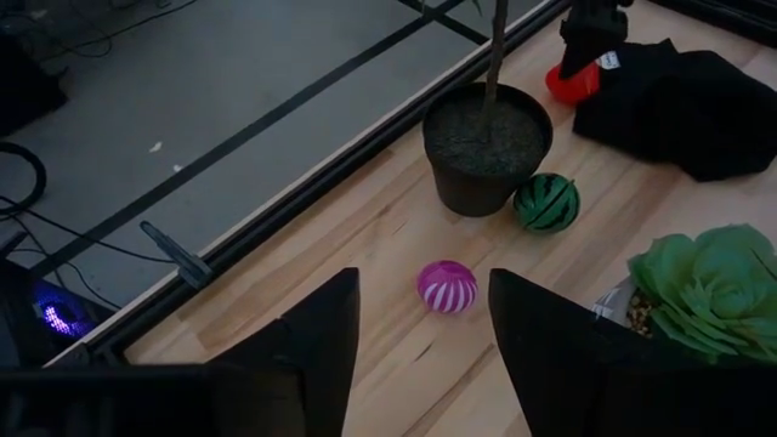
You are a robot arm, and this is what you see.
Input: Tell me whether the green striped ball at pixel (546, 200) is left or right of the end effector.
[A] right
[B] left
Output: A
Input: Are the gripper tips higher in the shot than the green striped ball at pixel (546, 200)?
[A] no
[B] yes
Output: A
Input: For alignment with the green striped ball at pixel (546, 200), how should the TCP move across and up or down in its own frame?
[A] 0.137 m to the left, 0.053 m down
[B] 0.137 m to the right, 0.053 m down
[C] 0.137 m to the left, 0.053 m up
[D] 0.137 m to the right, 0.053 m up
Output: B
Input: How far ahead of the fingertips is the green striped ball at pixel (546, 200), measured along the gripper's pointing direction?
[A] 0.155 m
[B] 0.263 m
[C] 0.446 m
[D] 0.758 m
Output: B
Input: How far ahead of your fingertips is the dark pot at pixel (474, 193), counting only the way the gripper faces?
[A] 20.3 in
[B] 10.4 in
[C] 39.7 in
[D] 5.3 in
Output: B
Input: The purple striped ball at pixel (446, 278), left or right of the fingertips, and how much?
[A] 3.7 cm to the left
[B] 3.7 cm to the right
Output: B
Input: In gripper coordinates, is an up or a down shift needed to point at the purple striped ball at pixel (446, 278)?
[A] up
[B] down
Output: B
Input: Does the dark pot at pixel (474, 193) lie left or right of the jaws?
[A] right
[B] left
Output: A
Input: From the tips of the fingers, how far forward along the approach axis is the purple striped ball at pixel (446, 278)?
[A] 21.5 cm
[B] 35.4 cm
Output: A
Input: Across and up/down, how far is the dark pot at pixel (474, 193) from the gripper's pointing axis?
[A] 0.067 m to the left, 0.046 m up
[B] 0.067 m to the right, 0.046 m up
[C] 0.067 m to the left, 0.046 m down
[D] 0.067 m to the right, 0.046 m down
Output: D
